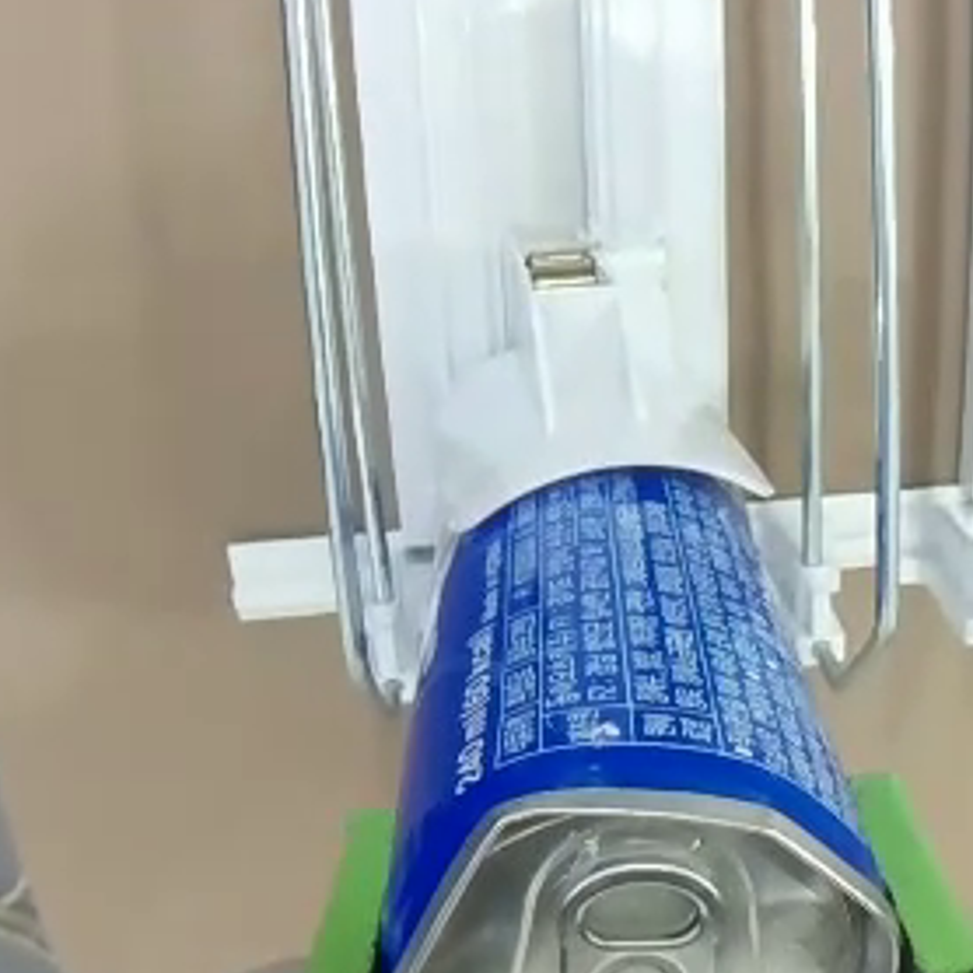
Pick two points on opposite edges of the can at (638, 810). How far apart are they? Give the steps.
Physical size ~ 4.5 cm
Opposite edges: (400, 810), (852, 810)
Size in the image = 852 - 400 = 452 px
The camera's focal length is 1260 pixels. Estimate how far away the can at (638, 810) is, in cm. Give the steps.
Distance = focal length * physical size / size in the image = 1260 * 4.5 / 452 = 12.5 cm
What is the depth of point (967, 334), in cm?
24.0
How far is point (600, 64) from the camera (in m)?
0.212
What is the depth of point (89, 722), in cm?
26.2
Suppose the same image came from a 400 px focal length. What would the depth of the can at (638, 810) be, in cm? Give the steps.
Distance = focal length * physical size / size in the image = 400 * 4.5 / 452 = 4.0 cm
